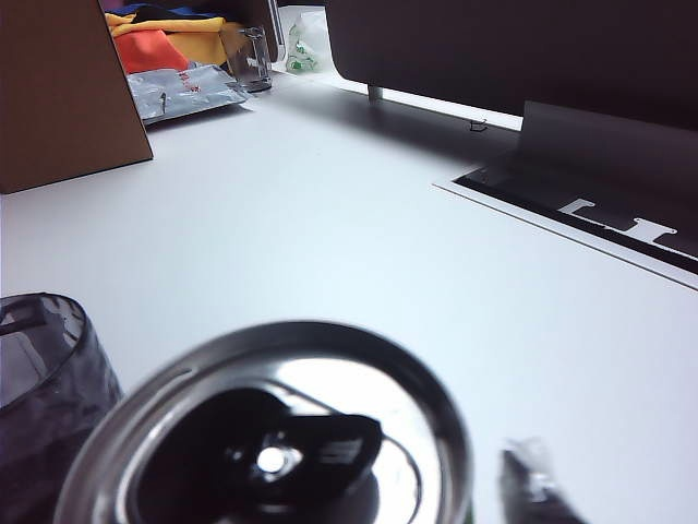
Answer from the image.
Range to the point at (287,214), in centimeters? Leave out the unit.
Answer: 45.5
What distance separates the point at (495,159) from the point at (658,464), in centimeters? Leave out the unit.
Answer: 34.5
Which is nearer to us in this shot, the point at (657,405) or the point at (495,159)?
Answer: point at (657,405)
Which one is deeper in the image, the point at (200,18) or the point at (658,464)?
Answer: point at (200,18)
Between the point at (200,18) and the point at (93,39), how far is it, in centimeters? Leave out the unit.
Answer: 45.9
